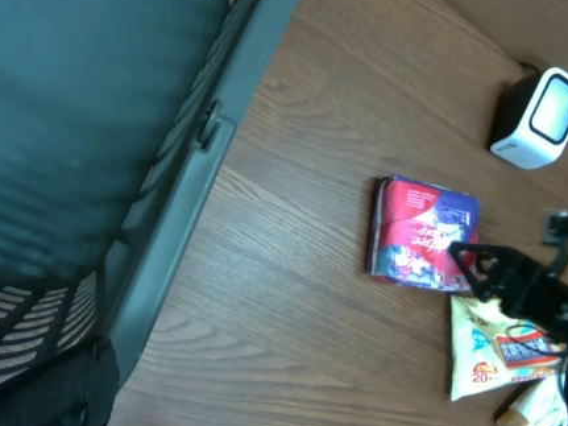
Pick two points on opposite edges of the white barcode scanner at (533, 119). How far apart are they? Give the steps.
Physical span ≈ 13.8 cm
Opposite edges: (512, 162), (559, 69)
Apparent span = √((559 - 512)² + (162 - 69)²) = 104 px
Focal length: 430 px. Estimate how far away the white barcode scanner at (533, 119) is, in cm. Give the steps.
Distance from the camera = focal length × physical span / apparent span = 430 × 13.8 / 104 = 57.1 cm
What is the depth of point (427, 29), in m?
0.603
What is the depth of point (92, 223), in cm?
38.5
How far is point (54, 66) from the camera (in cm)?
38.5
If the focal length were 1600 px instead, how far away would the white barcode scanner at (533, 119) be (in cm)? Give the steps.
Distance from the camera = focal length × physical span / apparent span = 1600 × 13.8 / 104 = 212.3 cm
